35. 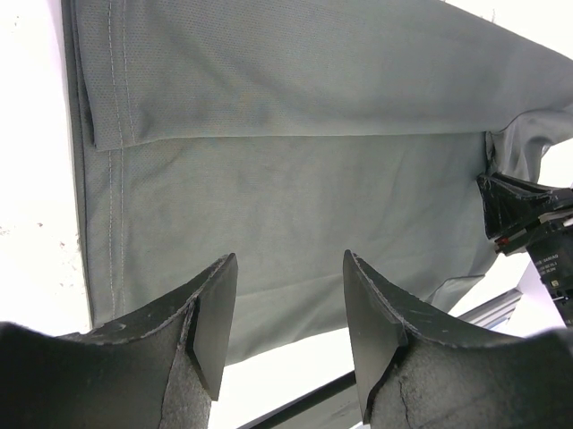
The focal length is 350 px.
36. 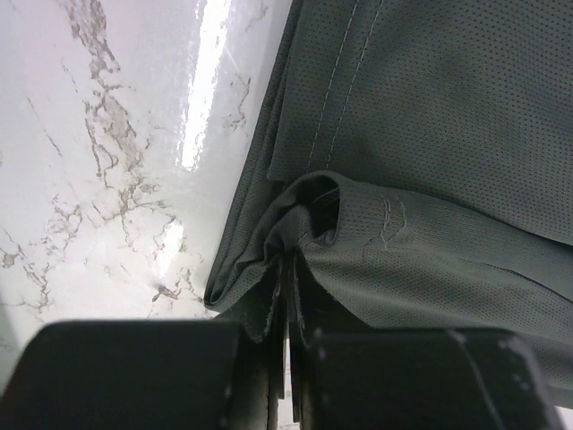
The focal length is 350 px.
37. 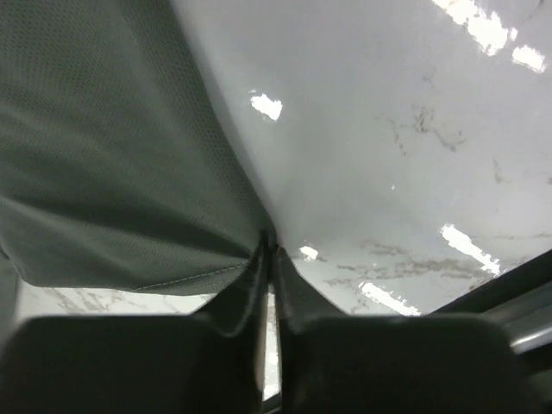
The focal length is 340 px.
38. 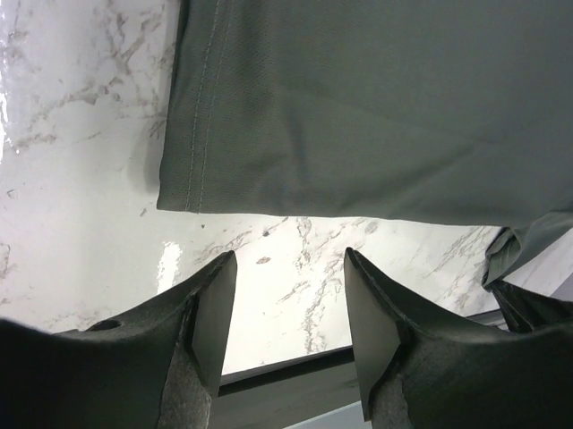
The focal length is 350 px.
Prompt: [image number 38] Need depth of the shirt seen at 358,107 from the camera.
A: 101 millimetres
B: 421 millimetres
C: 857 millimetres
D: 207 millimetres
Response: D

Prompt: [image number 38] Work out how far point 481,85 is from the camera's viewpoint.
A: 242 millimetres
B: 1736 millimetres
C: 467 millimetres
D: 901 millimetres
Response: A

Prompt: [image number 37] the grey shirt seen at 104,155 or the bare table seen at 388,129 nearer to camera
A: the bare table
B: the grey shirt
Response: A

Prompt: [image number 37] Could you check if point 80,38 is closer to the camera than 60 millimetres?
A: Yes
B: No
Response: B

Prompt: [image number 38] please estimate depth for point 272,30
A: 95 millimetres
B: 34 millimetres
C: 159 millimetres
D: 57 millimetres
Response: C

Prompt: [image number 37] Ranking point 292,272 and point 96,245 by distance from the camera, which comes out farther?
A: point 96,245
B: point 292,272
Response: A

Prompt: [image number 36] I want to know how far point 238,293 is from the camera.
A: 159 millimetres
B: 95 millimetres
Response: A

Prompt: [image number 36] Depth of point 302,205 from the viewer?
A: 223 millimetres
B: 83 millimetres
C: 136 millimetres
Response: C

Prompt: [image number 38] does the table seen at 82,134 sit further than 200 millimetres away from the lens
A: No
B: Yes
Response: A

